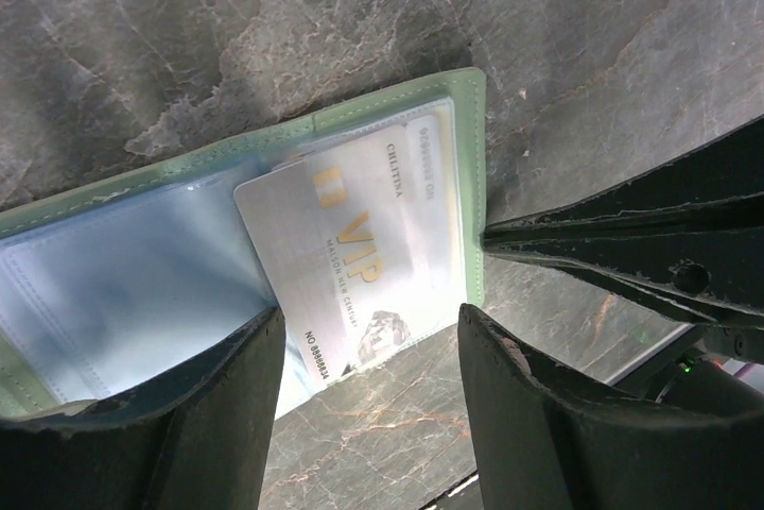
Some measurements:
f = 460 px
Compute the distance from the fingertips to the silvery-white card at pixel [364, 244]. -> approximately 2.3 cm
